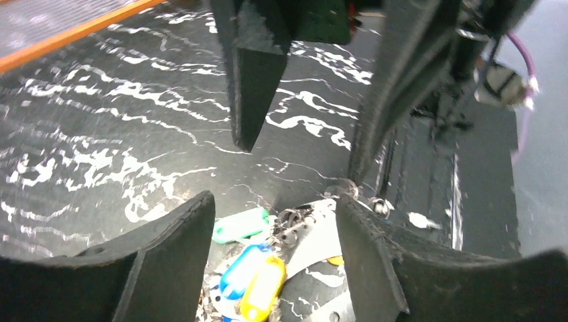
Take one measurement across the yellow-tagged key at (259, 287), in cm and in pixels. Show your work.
Real size: about 2.1 cm
Opposite edges: (250, 283), (277, 296)
Size in the image = sqrt((277 - 250)^2 + (296 - 283)^2) = 30 px
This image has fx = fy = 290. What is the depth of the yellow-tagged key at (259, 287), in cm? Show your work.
Distance from the camera = focal length * real size / size in the image = 290 * 2.1 / 30 = 20.3 cm
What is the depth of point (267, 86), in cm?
16.8
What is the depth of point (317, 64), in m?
0.38
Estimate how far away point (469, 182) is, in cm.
28.2
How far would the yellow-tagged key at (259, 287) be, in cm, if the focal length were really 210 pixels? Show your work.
Distance from the camera = focal length * real size / size in the image = 210 * 2.1 / 30 = 14.7 cm
